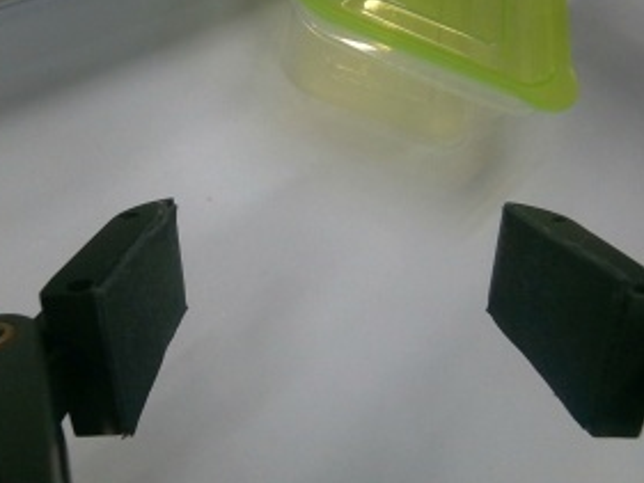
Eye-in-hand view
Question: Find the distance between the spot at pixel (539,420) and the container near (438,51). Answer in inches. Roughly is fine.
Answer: Looks like 5 inches.

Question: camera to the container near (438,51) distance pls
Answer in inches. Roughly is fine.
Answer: About 7 inches from the camera.

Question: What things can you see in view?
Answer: I can see a clear plastic container with a green lid, a pale surface and my black gripper fingers.

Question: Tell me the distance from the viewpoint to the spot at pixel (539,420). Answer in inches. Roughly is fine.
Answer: It's 7 inches away.

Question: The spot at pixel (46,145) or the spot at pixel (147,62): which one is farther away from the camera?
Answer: The spot at pixel (147,62) is further.

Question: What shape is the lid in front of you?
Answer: It looks roughly rectangular with rounded corners.

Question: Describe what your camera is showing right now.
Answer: A clear plastic container with a lime green lid sits on a pale, smooth surface ahead of my two open black gripper fingers.

